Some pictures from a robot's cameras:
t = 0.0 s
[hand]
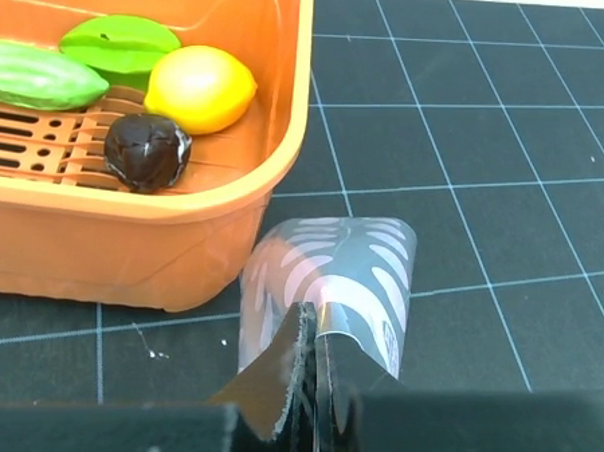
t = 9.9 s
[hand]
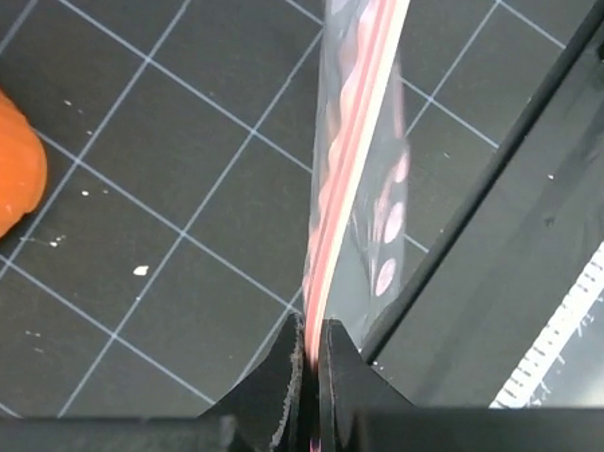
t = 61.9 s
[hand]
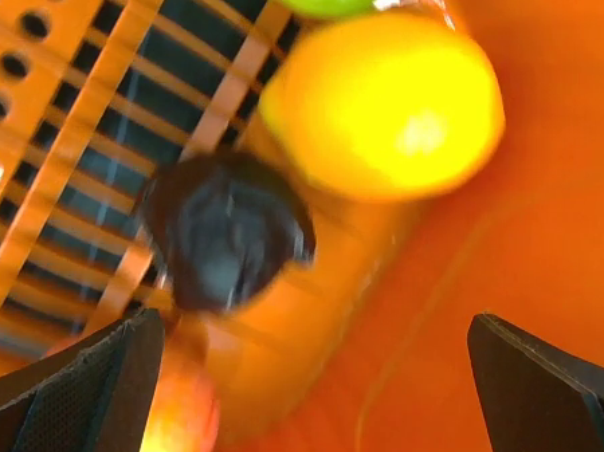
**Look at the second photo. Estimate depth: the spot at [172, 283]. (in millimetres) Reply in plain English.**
Looks like 449 mm.

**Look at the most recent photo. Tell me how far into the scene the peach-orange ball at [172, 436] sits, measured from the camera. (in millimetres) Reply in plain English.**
The peach-orange ball at [172, 436] sits about 179 mm away.

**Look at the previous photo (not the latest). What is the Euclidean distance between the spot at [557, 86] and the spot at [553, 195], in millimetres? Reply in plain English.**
It's about 94 mm.

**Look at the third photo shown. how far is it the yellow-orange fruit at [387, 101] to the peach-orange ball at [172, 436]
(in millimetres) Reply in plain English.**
Best guess: 132 mm.

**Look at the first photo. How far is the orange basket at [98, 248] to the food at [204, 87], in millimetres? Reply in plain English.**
roughly 178 mm

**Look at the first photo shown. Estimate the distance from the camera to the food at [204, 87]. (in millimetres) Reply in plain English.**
It's roughly 414 mm from the lens.

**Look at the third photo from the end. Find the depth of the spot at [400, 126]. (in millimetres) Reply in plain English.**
Close to 541 mm.

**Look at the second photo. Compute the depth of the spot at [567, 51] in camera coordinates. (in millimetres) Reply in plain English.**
Estimated at 450 mm.

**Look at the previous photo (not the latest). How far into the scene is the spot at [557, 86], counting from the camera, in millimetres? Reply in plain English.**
Its depth is about 450 mm.

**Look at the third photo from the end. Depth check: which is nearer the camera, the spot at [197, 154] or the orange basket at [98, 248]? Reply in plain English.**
Looks like the orange basket at [98, 248].

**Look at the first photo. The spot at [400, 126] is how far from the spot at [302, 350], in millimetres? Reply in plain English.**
Best guess: 462 mm.

